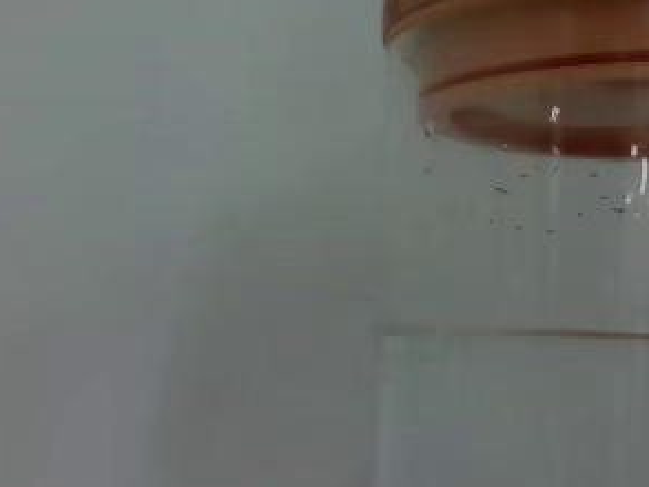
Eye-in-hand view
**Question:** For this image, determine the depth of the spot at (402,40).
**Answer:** Roughly 34.7 centimetres.

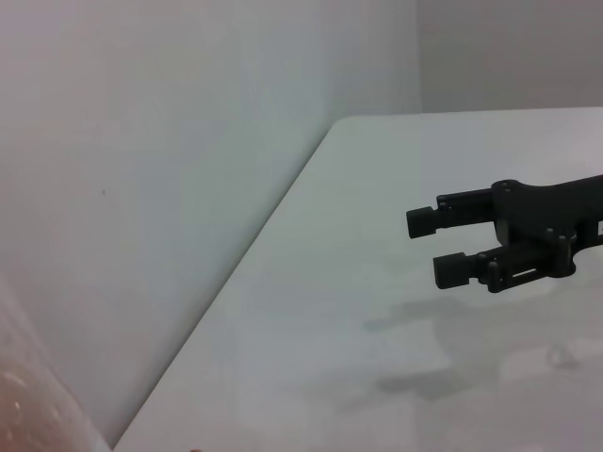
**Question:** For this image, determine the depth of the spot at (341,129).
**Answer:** Roughly 78.6 centimetres.

